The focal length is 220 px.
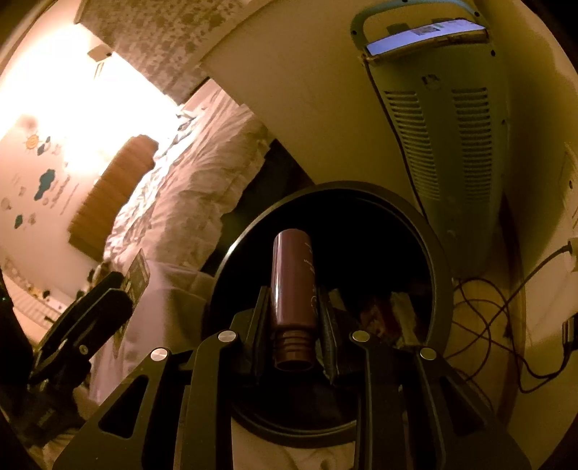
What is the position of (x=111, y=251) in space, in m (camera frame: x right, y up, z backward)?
(-1.578, -0.085, -1.516)

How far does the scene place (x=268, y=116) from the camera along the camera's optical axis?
482 millimetres

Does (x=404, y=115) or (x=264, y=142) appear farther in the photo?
(x=264, y=142)

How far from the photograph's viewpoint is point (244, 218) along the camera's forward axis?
76.3 centimetres

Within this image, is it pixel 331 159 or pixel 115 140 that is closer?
pixel 331 159

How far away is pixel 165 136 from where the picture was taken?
222.9 centimetres

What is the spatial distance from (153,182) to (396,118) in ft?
7.64

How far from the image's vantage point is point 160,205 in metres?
0.73

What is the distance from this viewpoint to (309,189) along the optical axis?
0.27 meters

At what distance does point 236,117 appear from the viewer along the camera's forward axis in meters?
0.86

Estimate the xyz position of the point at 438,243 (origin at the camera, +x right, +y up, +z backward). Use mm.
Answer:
(115, -1, -147)

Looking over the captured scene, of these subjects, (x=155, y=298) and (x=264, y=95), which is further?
(x=264, y=95)

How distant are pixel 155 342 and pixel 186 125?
234.8cm

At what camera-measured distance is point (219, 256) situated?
0.67 meters

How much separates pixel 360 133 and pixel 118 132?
300.3 centimetres

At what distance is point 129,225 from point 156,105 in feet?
4.50

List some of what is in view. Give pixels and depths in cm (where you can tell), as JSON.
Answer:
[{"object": "dark purple capless bottle", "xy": [293, 278], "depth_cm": 11.5}, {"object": "card", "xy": [139, 275]}]

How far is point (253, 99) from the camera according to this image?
0.44 meters
